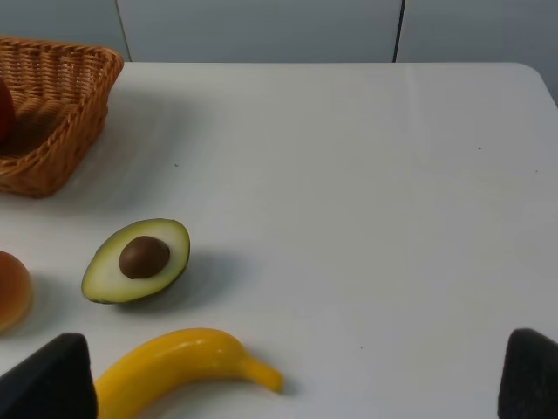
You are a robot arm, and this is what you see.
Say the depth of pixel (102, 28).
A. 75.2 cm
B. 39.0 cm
A
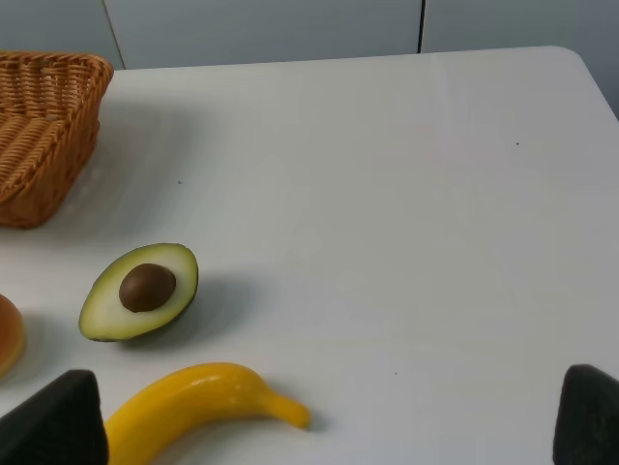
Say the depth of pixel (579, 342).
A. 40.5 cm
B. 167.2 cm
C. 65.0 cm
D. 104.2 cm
A
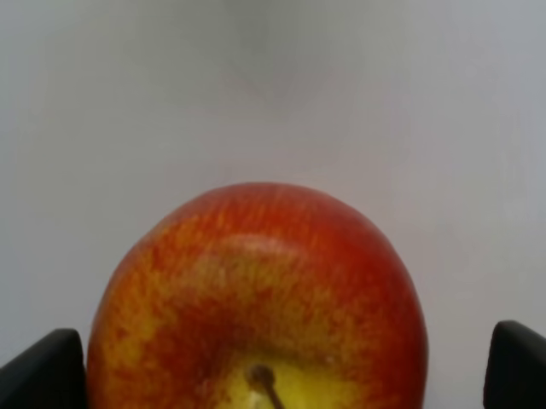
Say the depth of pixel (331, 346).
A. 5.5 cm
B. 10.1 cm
B
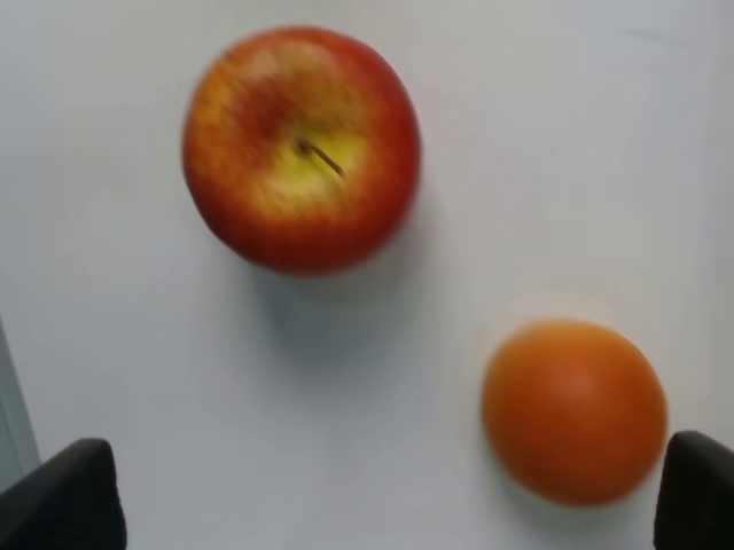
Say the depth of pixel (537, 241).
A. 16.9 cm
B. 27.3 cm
B
